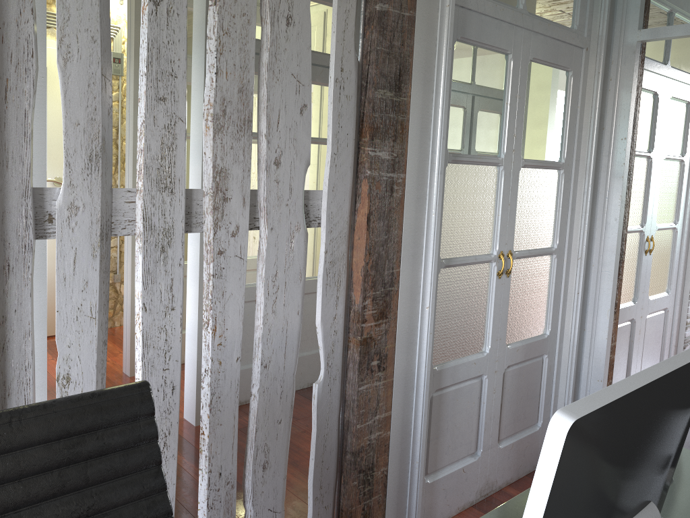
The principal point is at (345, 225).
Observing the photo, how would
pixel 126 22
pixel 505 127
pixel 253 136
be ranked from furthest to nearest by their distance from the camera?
pixel 126 22 > pixel 253 136 > pixel 505 127

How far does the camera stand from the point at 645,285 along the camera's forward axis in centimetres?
366

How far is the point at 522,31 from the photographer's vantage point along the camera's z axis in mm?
2504

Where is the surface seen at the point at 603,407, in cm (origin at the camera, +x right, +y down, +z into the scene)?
(31, 22, 71)

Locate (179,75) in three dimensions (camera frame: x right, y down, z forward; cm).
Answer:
(-42, -38, 152)

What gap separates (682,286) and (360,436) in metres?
3.03

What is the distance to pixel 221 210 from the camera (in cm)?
164

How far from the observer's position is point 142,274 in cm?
152

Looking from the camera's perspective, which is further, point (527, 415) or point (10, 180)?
point (527, 415)

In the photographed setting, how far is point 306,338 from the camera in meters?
3.91

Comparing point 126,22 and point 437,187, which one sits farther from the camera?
point 126,22

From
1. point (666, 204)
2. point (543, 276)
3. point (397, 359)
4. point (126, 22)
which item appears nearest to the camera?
point (397, 359)

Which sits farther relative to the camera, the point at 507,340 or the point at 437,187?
the point at 507,340

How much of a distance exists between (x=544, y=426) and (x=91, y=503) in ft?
8.05

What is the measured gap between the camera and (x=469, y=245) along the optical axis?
2453mm

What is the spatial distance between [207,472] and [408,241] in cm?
98

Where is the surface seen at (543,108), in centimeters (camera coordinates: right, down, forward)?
(90, -53, 271)

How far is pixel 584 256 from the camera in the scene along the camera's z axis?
295 cm

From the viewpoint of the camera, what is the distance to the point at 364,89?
76.5 inches

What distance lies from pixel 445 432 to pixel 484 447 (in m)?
0.31

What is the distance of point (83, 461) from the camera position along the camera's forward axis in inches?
44.2

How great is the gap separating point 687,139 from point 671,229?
23.3 inches

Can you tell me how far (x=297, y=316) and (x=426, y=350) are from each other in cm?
59
